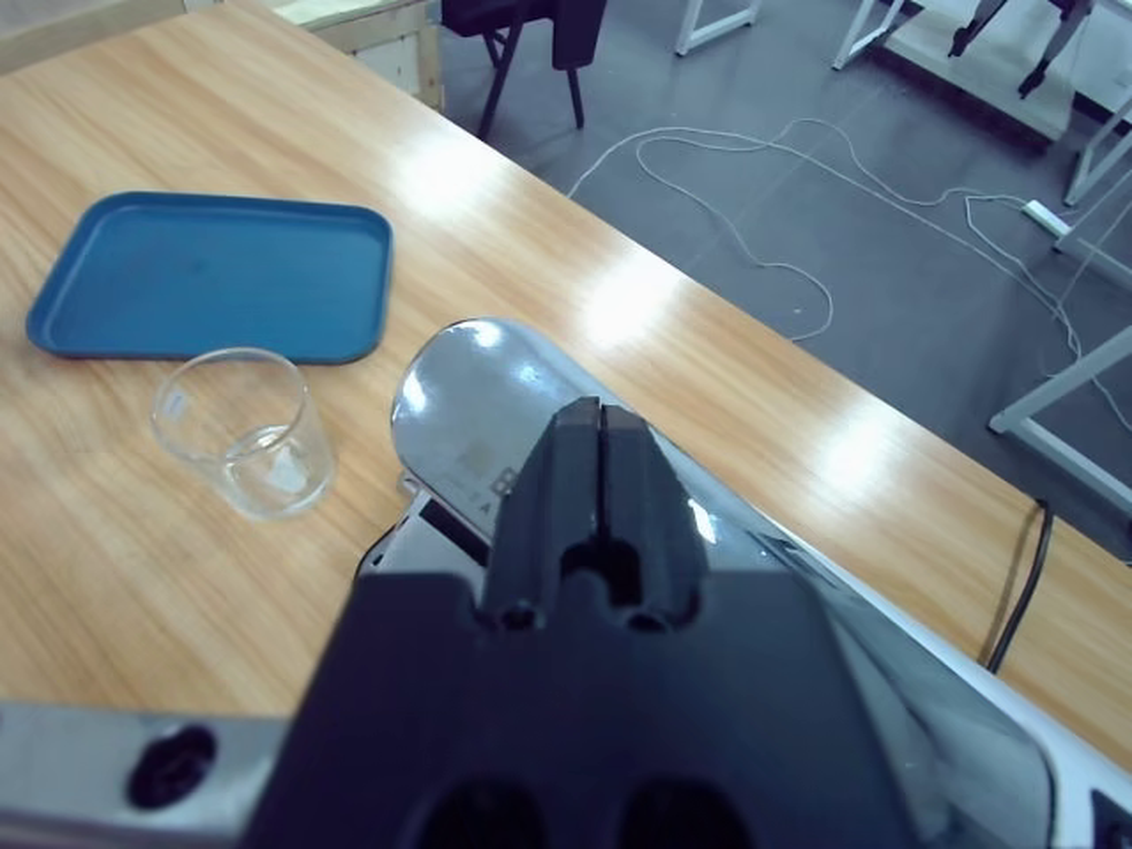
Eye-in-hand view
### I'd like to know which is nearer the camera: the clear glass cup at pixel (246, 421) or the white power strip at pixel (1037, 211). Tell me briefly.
The clear glass cup, I think.

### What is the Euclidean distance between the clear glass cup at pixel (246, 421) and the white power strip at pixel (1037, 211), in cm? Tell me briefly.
They're about 309.5 cm apart.

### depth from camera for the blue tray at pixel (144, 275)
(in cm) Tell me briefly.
Looks like 39.6 cm.

